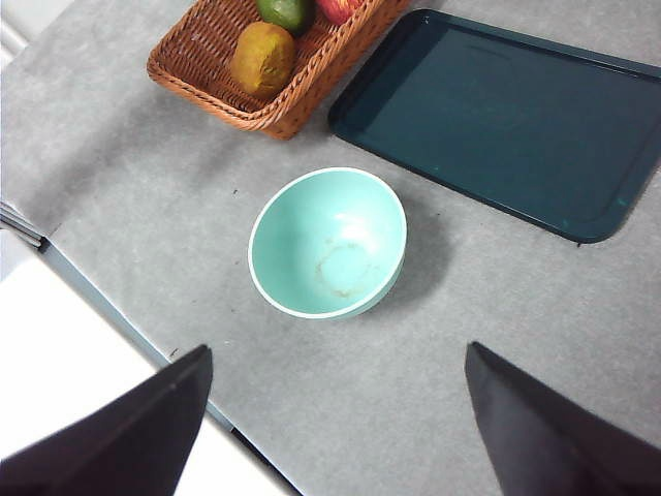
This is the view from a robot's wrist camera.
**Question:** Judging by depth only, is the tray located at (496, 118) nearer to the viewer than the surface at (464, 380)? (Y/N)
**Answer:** N

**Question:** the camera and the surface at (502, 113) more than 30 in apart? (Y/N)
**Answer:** N

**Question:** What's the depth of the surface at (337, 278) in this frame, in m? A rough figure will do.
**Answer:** 0.38 m

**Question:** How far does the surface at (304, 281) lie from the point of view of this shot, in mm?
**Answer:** 383 mm

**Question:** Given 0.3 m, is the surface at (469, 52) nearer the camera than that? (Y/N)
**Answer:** N

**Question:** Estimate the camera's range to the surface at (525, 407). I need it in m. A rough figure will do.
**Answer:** 0.09 m

